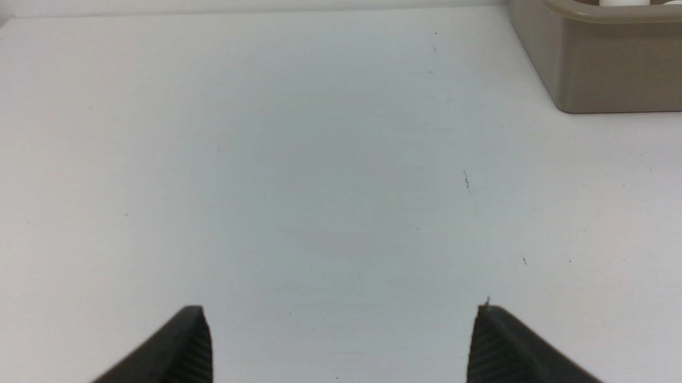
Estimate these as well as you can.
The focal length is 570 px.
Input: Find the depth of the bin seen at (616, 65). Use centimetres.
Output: I'd say 38.2 centimetres.
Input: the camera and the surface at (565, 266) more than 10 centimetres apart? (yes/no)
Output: Yes.
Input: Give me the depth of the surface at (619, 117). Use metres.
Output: Maybe 0.420 metres.
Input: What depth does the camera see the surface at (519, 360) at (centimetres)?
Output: Close to 9.3 centimetres.
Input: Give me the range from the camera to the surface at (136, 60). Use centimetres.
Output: Maybe 49.3 centimetres.
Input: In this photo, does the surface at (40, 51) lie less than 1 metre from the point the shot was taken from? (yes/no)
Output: Yes.
